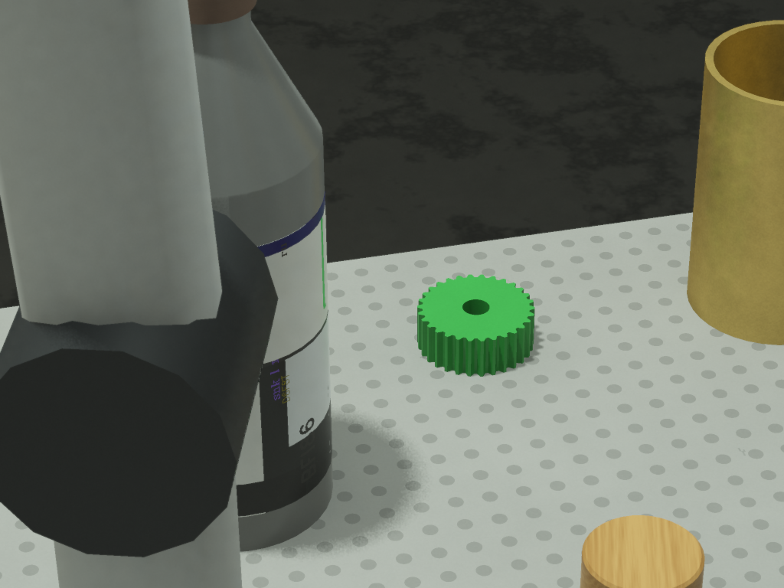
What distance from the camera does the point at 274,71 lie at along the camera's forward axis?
0.697 m

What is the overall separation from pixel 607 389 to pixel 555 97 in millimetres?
1773

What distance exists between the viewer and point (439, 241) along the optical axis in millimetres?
2349

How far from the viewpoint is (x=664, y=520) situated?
734 millimetres

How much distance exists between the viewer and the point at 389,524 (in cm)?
77.8

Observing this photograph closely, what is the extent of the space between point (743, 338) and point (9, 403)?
38.8cm

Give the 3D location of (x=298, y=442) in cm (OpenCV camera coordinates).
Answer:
(-3.1, 4.8, 75.3)

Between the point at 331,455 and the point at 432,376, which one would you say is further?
the point at 432,376

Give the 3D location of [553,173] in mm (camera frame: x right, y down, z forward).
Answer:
(172, -129, 2457)

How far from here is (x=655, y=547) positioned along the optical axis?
2.373 ft

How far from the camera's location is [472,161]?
247.9 centimetres

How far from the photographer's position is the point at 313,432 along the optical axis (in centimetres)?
75.8

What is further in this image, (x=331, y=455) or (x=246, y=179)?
(x=331, y=455)

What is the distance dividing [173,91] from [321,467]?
0.271 meters

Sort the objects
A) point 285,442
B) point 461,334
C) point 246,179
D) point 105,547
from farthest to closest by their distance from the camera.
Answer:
1. point 461,334
2. point 285,442
3. point 246,179
4. point 105,547

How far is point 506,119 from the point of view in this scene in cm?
255.2

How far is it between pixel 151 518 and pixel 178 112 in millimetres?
104
